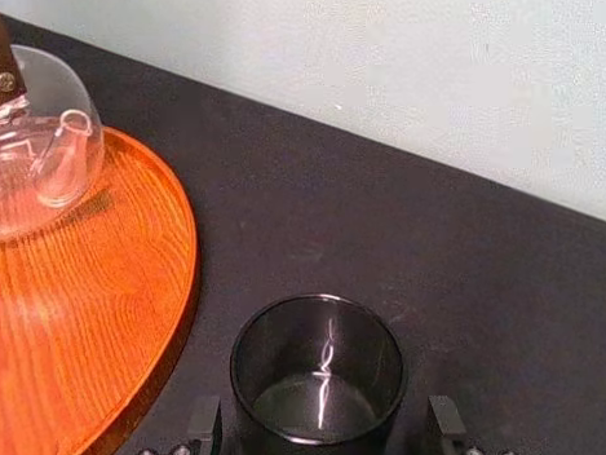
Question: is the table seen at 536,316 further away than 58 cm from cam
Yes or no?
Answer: no

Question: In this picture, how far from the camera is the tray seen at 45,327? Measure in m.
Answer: 0.259

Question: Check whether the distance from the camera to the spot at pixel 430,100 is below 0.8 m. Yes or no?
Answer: yes

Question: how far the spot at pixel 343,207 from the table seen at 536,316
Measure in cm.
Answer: 13.5

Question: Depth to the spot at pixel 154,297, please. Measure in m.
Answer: 0.273

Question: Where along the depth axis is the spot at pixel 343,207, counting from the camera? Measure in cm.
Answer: 33.7

